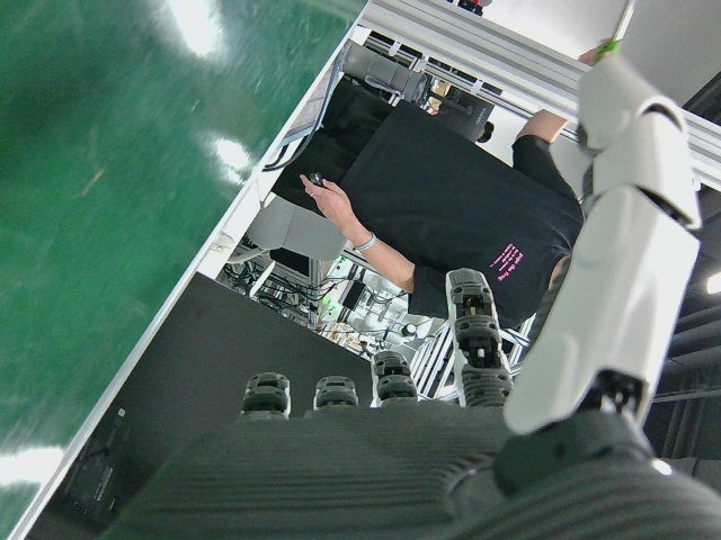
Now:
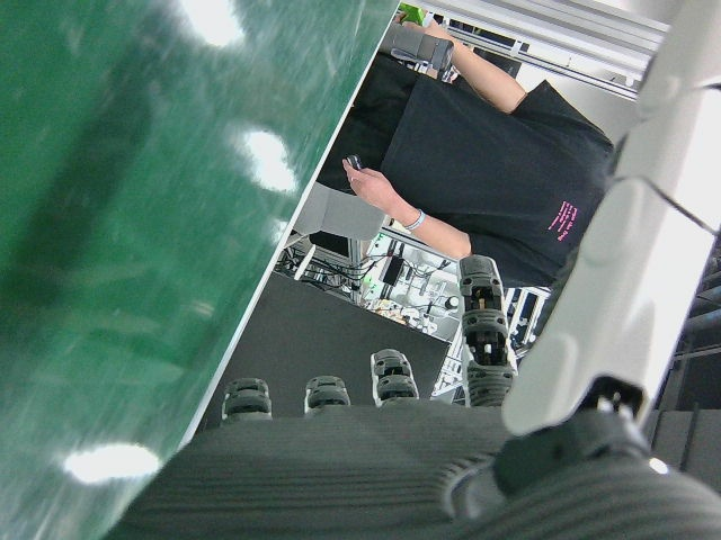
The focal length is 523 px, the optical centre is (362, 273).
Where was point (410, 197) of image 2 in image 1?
[366, 218]
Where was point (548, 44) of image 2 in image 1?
[504, 81]
